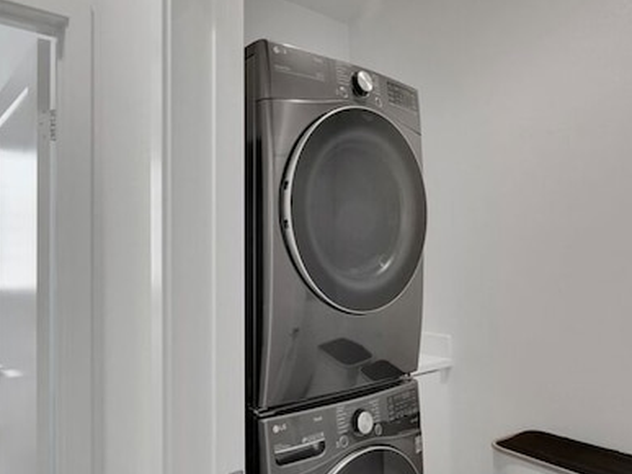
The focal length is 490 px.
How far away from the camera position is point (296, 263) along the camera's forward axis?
117cm

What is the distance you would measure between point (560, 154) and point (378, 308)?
1.06 metres

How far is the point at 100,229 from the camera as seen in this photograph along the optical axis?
50.9 inches

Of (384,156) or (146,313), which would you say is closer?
(146,313)

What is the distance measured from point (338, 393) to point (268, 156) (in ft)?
2.16

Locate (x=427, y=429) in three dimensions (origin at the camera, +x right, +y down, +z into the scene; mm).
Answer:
(462, 825, 2151)

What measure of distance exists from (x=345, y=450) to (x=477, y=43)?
1785 mm

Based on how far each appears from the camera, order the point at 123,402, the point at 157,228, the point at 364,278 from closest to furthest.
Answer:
the point at 157,228 < the point at 123,402 < the point at 364,278

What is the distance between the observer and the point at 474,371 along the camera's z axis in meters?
2.22

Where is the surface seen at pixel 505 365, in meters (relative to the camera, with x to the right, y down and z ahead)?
(0.76, 0.53, 2.12)

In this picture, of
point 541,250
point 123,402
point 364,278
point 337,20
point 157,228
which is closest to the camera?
point 157,228

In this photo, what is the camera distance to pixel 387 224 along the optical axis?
1.46 metres

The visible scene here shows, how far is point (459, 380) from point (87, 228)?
173cm

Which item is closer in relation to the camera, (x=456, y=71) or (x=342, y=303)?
(x=342, y=303)

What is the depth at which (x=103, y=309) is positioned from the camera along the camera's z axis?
4.21 ft

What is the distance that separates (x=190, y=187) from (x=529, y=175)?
1.55 meters

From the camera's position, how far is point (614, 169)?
1.86 meters

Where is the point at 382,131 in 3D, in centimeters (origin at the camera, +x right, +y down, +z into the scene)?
(18, -30, 144)

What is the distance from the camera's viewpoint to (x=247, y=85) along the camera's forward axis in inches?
46.5

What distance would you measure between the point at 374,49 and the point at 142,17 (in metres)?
1.76

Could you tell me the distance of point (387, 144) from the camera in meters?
1.46

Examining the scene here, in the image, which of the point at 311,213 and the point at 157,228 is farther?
the point at 311,213

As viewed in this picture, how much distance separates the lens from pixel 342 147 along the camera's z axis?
51.6 inches
